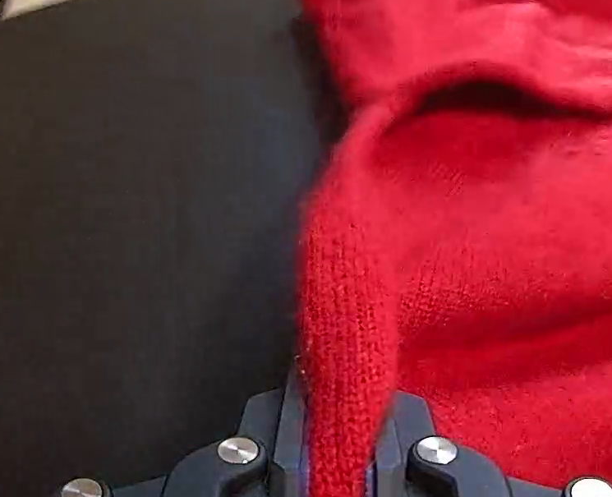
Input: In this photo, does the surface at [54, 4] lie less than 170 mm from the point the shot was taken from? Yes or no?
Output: no
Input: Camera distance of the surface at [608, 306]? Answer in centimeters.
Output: In this image, the depth of the surface at [608, 306] is roughly 13.9 cm.
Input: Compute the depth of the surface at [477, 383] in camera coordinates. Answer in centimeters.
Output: In camera coordinates, the surface at [477, 383] has a depth of 13.4 cm.
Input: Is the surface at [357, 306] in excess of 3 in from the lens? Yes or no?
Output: yes
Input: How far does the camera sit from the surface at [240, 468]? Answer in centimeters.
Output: The distance between the lens and the surface at [240, 468] is 7.5 cm.
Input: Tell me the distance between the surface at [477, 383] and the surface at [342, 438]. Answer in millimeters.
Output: The actual distance between the surface at [477, 383] and the surface at [342, 438] is close to 66 mm.
